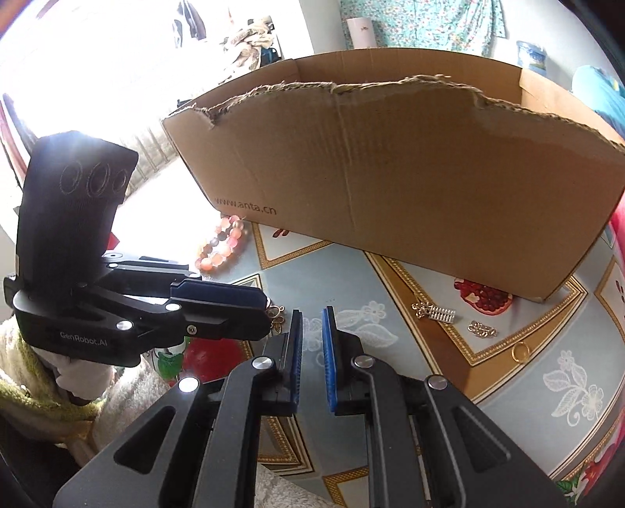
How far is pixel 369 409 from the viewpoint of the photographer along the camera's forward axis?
6.1 centimetres

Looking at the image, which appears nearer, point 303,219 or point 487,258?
point 487,258

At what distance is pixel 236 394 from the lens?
62 mm

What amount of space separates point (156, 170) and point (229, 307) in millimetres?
2607

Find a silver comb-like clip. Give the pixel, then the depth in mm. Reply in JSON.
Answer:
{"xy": [439, 312], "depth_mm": 109}

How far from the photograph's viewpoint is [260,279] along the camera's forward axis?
0.500 feet

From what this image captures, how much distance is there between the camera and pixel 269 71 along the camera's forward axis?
0.209m

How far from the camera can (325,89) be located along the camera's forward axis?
0.070 meters

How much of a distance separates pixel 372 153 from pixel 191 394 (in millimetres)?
107

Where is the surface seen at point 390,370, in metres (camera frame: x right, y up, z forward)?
(0.027, -0.038, 0.072)

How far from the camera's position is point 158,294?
0.125 m

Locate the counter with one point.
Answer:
(508, 395)

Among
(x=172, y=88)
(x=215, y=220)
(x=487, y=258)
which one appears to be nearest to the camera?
(x=487, y=258)

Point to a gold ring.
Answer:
(520, 353)

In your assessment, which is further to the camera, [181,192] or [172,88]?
[172,88]

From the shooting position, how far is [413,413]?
0.061 meters

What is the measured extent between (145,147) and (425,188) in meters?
2.635

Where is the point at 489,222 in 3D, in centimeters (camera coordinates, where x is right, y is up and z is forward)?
(7.4, 1.5, 7.8)

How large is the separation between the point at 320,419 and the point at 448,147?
12.2cm

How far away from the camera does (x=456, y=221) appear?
88 mm
